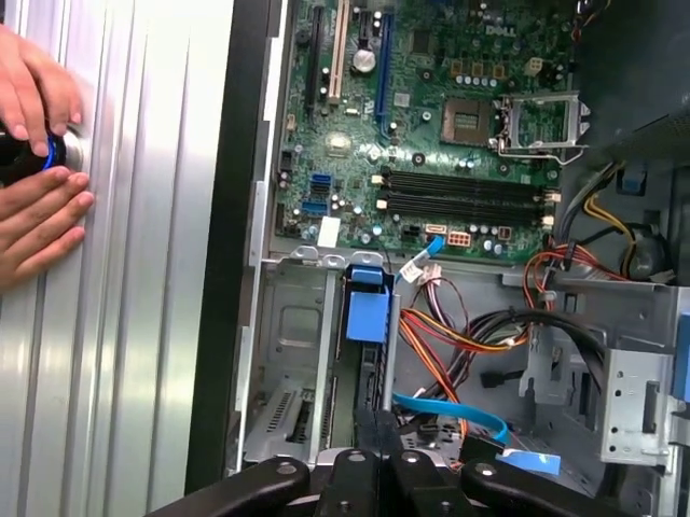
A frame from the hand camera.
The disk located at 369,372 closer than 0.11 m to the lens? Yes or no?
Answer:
No.
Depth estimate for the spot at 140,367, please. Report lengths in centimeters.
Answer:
39.1 cm.
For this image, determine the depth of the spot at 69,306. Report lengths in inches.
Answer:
15.4 in.
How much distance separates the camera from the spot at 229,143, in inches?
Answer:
8.5 in.
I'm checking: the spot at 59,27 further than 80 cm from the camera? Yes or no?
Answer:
No.
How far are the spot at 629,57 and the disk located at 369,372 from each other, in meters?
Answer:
0.289 m.
